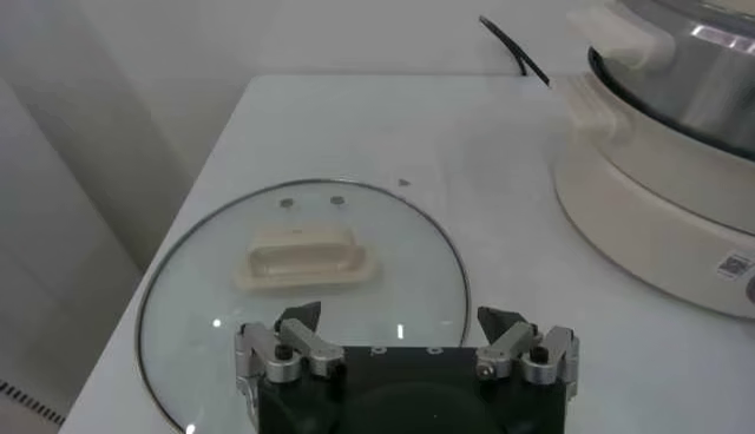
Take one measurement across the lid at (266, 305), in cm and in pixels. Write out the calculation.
Actual span ≈ 28.5 cm
Opposite edges: (138, 360), (442, 232)
Span in pixels = sqrt((442 - 138)^2 + (360 - 232)^2) = 330 px
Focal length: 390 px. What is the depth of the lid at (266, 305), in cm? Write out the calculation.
Distance from the camera = focal length * actual span / span in pixels = 390 * 28.5 / 330 = 33.7 cm
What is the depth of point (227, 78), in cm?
63.8
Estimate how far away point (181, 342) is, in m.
0.308
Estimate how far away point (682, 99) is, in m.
0.267
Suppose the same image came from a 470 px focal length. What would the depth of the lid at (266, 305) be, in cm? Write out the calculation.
Distance from the camera = focal length * actual span / span in pixels = 470 * 28.5 / 330 = 40.6 cm
